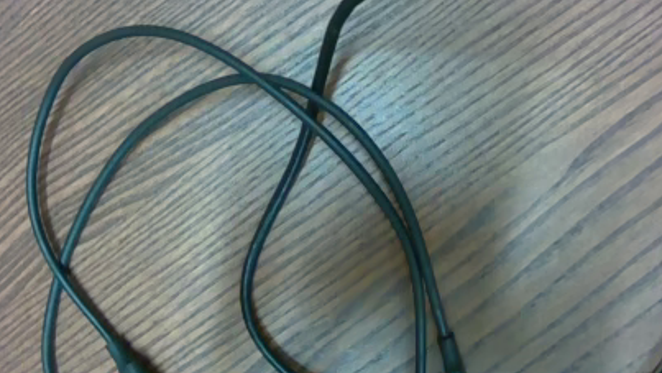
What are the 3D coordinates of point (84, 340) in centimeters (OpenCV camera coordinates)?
(-10.5, 6.6, 22.2)

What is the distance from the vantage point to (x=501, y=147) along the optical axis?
0.664ft

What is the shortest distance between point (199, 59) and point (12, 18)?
84mm

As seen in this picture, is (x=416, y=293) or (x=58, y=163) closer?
(x=416, y=293)

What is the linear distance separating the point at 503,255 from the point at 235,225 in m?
0.105

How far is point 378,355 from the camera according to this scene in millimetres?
208

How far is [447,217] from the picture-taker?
0.205m

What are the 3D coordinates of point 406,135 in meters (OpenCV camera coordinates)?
(0.029, -0.019, 0.207)

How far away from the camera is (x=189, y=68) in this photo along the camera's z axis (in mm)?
217

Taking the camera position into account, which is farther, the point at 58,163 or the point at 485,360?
the point at 58,163

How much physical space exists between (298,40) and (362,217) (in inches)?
2.90

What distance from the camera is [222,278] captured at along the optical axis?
0.706 ft

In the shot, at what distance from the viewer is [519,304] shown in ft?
0.661

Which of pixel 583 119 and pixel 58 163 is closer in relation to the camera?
pixel 583 119

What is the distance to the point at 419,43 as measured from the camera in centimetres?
20.6

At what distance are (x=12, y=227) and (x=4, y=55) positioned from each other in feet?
0.239

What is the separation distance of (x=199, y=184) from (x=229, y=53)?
53 mm

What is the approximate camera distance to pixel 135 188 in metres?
0.220

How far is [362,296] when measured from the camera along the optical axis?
0.208 meters

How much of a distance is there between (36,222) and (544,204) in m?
0.203

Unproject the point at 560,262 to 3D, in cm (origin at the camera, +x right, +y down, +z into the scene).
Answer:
(8.7, 2.9, 20.0)
